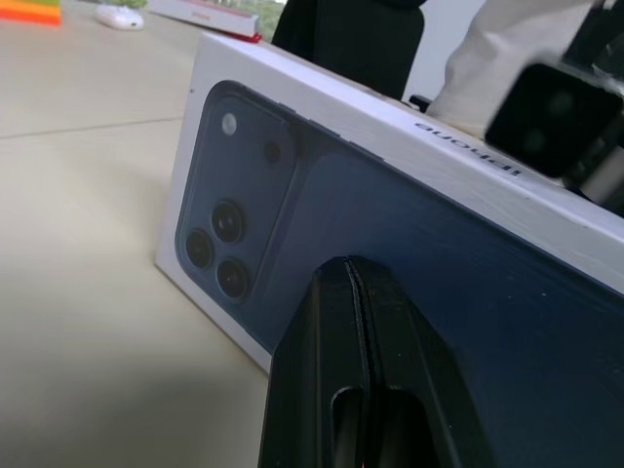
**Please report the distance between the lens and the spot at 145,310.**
0.143 m

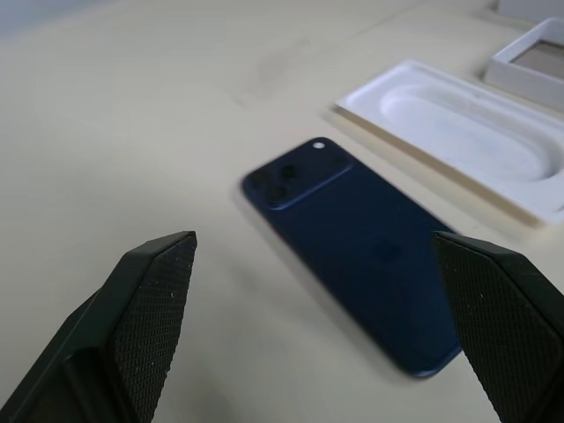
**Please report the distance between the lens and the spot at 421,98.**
0.273 m

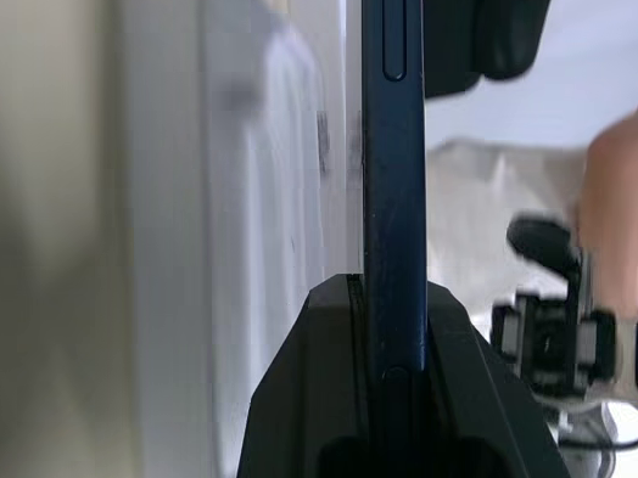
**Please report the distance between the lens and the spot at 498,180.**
0.650 m

